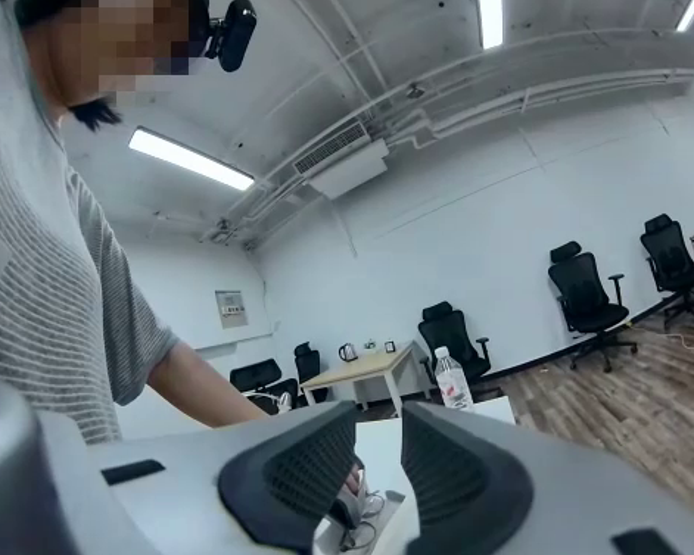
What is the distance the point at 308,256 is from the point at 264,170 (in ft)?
4.571

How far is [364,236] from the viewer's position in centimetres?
301.5

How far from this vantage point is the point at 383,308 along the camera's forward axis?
2.797m

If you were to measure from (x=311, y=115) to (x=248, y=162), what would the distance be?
3.263ft

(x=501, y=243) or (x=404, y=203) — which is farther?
(x=404, y=203)

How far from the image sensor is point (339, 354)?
2.783m

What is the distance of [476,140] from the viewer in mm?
2374

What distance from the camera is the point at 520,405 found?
4.470 ft

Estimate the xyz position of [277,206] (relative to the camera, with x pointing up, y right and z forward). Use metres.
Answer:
(1.215, -1.194, 3.735)

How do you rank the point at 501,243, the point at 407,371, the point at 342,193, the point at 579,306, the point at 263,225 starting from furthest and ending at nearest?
the point at 263,225
the point at 342,193
the point at 407,371
the point at 501,243
the point at 579,306

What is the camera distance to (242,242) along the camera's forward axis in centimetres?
379.5

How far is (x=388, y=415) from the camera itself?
2298 mm

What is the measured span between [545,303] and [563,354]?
0.630 metres

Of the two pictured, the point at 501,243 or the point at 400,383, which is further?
the point at 400,383

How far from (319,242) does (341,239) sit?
0.382 m

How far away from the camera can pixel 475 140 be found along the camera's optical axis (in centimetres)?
238.2

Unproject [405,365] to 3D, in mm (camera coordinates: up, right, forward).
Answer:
(-1138, 747, 2655)

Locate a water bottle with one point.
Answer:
[453, 379]
